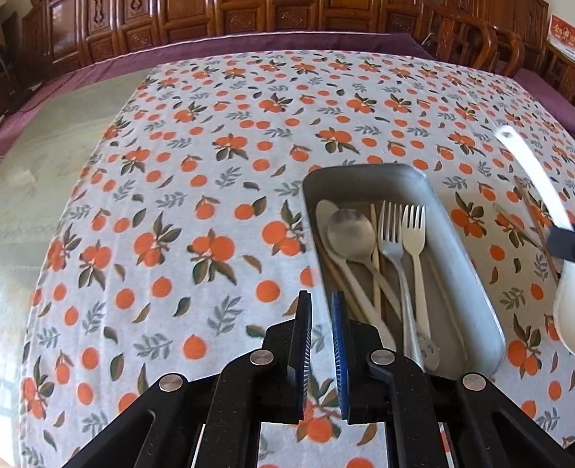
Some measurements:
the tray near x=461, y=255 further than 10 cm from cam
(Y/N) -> Y.
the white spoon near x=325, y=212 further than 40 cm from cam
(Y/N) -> N.
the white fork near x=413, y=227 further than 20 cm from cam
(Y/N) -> Y.
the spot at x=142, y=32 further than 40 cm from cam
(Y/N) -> Y.
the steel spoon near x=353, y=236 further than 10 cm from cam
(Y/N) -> Y.
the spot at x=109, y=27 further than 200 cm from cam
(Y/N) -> N.
